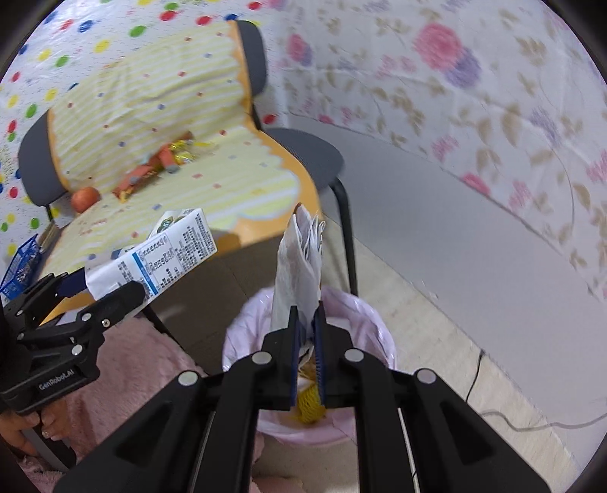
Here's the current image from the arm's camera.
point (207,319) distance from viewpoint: 0.697 m
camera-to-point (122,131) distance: 0.385 m
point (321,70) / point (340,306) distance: 0.663 m
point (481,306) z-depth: 0.477 m
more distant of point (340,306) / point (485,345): point (485,345)
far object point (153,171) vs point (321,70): point (321,70)
